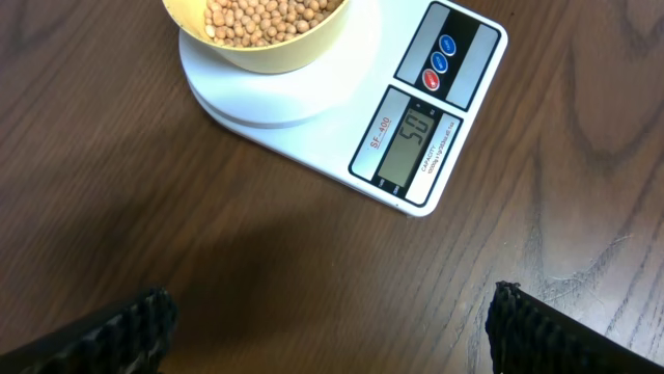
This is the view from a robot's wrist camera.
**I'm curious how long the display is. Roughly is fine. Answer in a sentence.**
That's around 50 mm.

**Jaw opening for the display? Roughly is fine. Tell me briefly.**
19 mm

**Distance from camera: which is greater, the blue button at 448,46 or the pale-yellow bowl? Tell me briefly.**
The blue button, by depth.

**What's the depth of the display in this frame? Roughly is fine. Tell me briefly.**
224 mm, roughly.

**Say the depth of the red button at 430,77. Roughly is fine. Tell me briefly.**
Depth: 230 mm.

